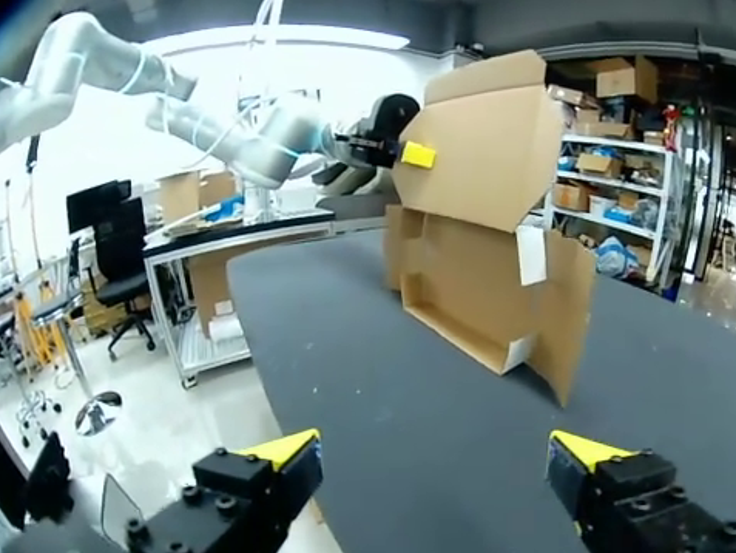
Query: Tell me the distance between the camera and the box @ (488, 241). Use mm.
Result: 329 mm.
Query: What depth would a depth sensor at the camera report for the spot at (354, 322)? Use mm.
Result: 414 mm.
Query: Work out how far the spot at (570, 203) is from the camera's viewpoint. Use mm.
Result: 2458 mm.
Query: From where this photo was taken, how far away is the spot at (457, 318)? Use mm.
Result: 402 mm.
